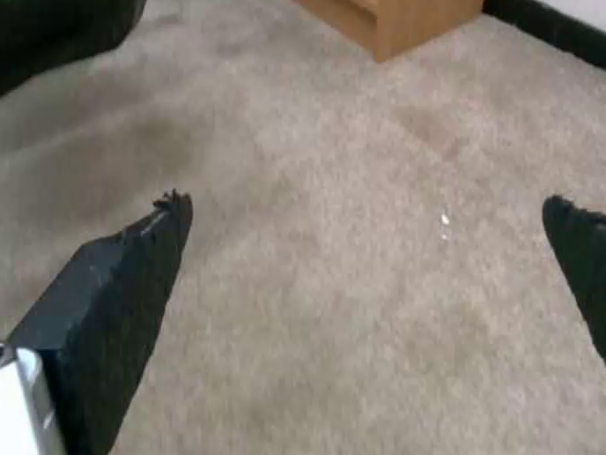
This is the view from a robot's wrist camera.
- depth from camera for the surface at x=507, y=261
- roughly 44.2 cm
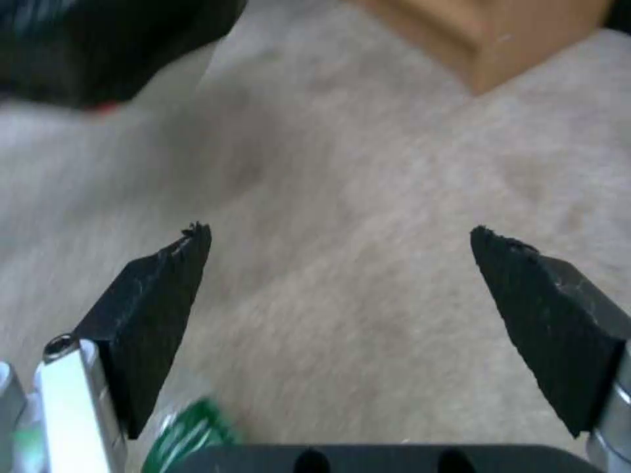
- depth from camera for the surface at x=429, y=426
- roughly 26.4 cm
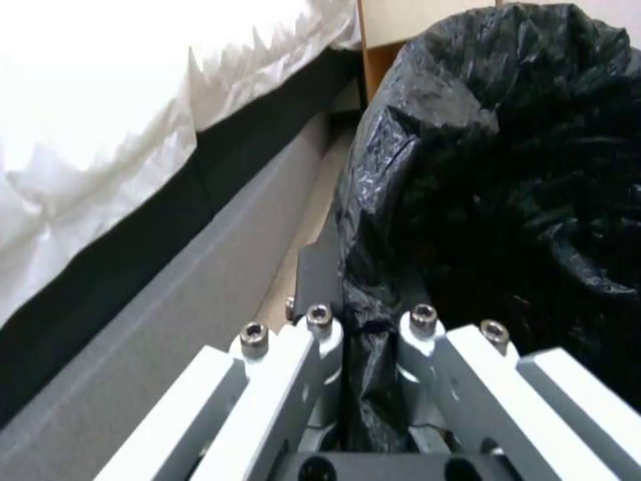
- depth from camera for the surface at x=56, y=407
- roughly 37.5 cm
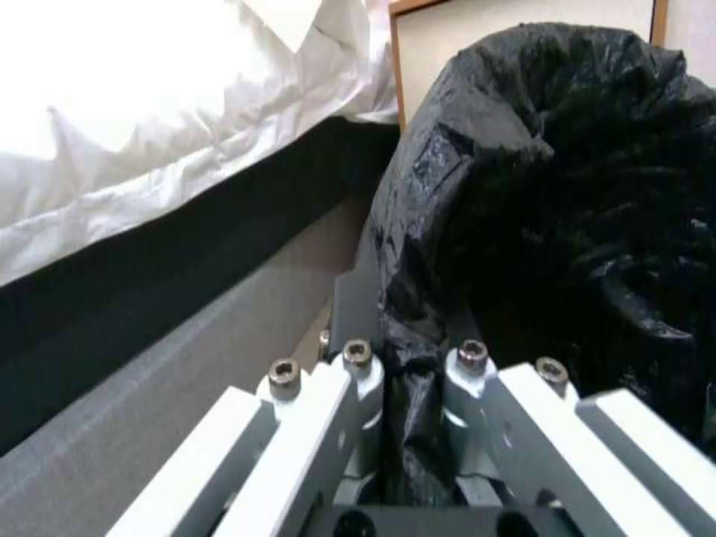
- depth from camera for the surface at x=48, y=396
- roughly 37.8 cm
